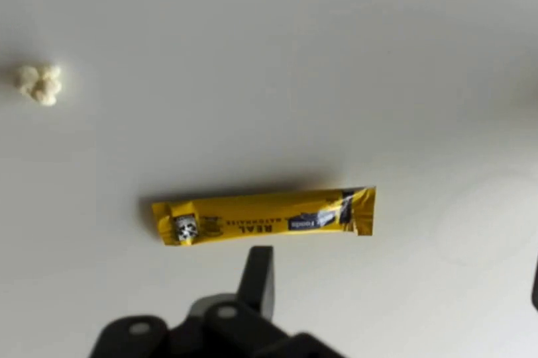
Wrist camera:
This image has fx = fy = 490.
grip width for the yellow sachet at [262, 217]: 2.1 cm
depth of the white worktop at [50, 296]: 26.1 cm
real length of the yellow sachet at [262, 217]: 10.7 cm
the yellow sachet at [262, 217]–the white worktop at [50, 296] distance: 12.6 cm
